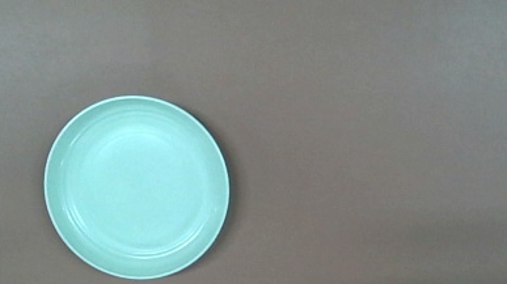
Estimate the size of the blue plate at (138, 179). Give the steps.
Actual size ~ 19.8 cm
Edge pixels: (45, 187), (228, 187)
Size in pixels = 228 - 45 = 183 px
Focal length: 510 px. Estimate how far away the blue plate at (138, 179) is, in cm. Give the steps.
Distance = focal length * actual size / size in pixels = 510 * 19.8 / 183 = 55.2 cm
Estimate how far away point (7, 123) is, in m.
0.555
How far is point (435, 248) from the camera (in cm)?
57.8
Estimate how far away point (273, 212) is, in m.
0.571
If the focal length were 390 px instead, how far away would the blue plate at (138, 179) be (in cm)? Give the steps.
Distance = focal length * actual size / size in pixels = 390 * 19.8 / 183 = 42.2 cm
